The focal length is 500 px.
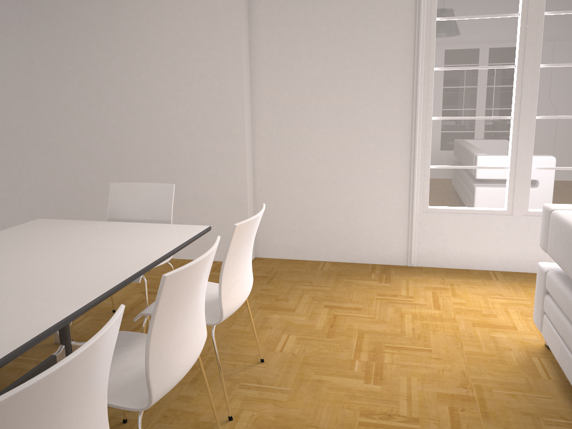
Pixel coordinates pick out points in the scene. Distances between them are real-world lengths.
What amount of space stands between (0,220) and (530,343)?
4.97m

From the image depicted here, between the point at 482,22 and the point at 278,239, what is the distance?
253 centimetres

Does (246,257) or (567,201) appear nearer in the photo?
(246,257)

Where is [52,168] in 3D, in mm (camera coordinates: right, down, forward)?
(-2299, -346, 4871)

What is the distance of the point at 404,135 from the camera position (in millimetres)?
4220

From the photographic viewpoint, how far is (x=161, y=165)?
4597mm

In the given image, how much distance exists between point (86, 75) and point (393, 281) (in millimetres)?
3324

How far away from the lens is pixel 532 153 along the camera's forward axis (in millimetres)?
4026

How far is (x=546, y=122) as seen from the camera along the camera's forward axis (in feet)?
13.1

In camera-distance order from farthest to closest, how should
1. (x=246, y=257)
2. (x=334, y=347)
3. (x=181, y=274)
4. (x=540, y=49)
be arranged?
1. (x=540, y=49)
2. (x=334, y=347)
3. (x=246, y=257)
4. (x=181, y=274)

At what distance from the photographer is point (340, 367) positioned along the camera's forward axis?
108 inches

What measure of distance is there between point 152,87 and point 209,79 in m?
0.56

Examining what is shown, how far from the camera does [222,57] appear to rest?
168 inches

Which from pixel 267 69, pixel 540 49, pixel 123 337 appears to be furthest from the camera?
pixel 267 69

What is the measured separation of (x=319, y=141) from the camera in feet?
14.4

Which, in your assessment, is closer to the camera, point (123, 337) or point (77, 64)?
point (123, 337)

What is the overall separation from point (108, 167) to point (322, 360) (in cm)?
296

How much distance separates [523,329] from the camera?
3.17 metres

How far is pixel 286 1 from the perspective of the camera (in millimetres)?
4226

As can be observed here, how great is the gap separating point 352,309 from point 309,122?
1.73m

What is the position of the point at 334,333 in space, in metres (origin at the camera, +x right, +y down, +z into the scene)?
(0.31, 0.82, 3.15)

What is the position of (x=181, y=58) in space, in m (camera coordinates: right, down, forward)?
(-0.92, -1.28, 4.35)

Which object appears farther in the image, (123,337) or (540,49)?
(540,49)
